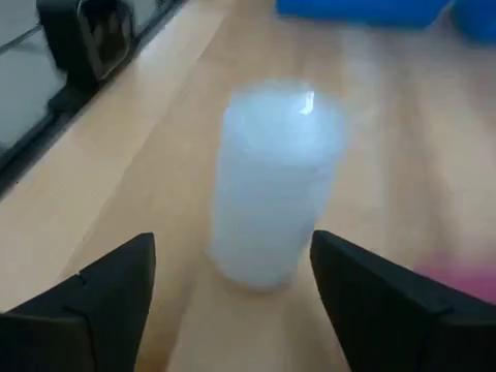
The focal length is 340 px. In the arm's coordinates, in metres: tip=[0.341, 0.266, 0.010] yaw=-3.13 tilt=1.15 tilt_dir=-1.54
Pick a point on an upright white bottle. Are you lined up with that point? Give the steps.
Upright white bottle: at (274, 186)
Going straight down, the gripper lands at: (232, 245)
Error right in the image ≈ 0.009 m
Error up in the image ≈ -0.008 m (measured parallel to the ground, though from here the point appears above the landing spot)
Image right, in the arm's axes = (cos(yaw), sin(yaw)) = (cos(-3.13), sin(-3.13)) = (-1.000, -0.012)
Image up, in the arm's axes = (-sin(yaw), cos(yaw)) = (0.012, -1.000)
Move = error right · image right + error up · image up = 0.009 · (-1.000, -0.012) + (-0.008) · (0.012, -1.000) = (-0.009, 0.008) m
Goal = tip + move = (0.341, 0.266) + (-0.009, 0.008) = (0.332, 0.274) m
Length of the move = √((-0.009)² + 0.008²) = 0.012 m
Lined up (within 0.02 m)? 0.012 < 0.02, so yes
